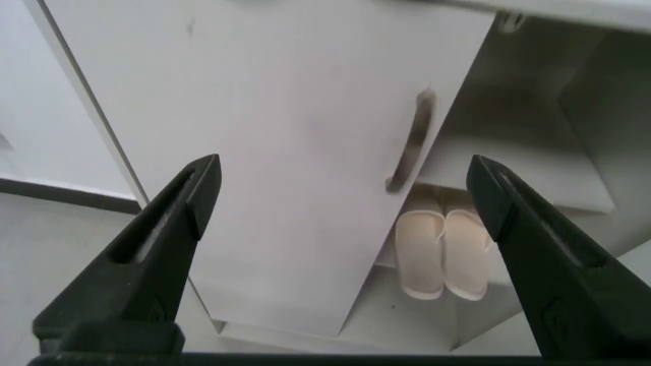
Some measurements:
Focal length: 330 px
Measured from the camera, the point at (x=47, y=273) is 76.4 cm away.
The point at (x=21, y=294) and the point at (x=376, y=344) sit about 78.1 cm from each other.
In this image, the depth of the point at (x=459, y=336) is roughly 61.2 cm.
The distance separating the point at (x=47, y=273) and the point at (x=469, y=317) is roughly 92.0 cm.
Measured from the camera, the point at (x=376, y=344) is 59.9 cm away.
Of the point at (x=21, y=294) and the point at (x=469, y=317), the one farther from the camera is the point at (x=21, y=294).
